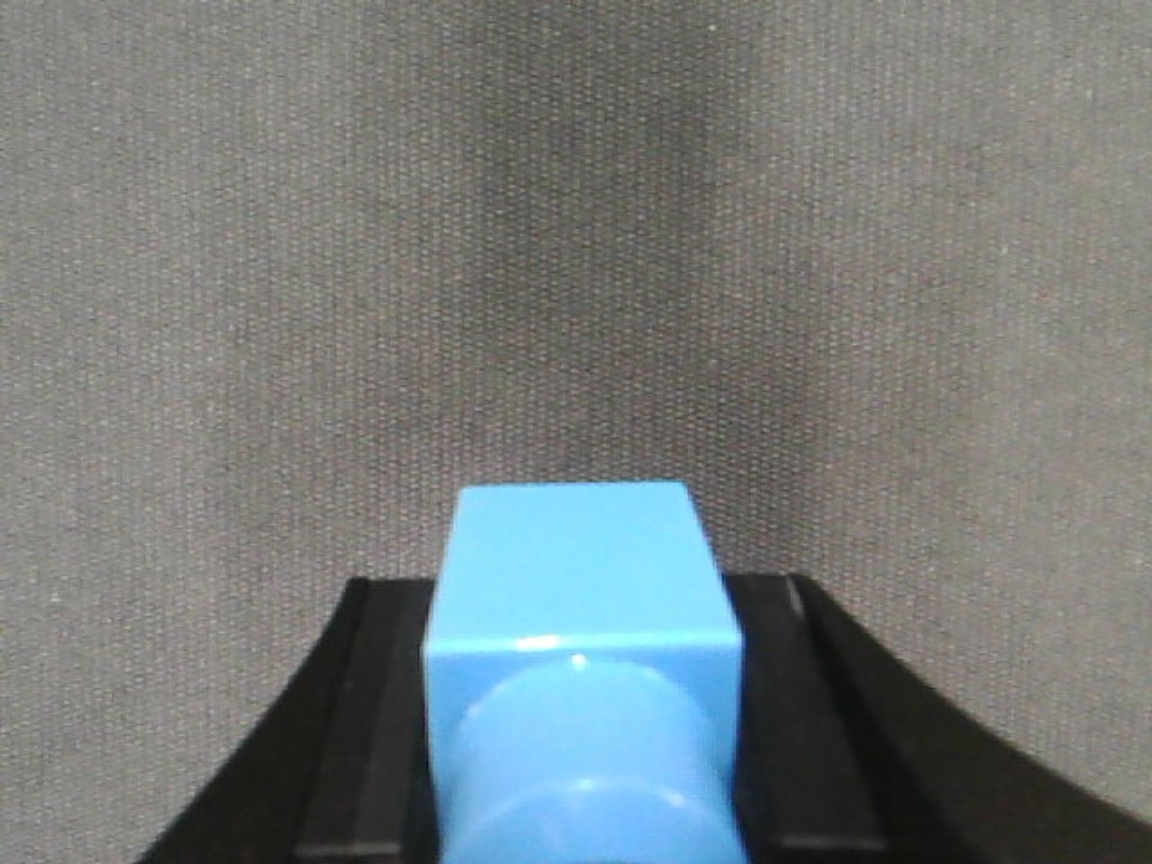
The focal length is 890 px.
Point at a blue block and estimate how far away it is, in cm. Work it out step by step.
Pixel: (585, 643)
Opposite edges: (425, 675), (738, 672)
Apparent size = √((738 - 425)² + (675 - 672)²) = 313 px
Real size ≈ 2.9 cm
Depth = focal length × real size / apparent size = 890 × 2.9 / 313 = 8.2 cm
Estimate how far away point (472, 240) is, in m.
0.20
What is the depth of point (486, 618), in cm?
8.4
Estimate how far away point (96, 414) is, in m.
0.20
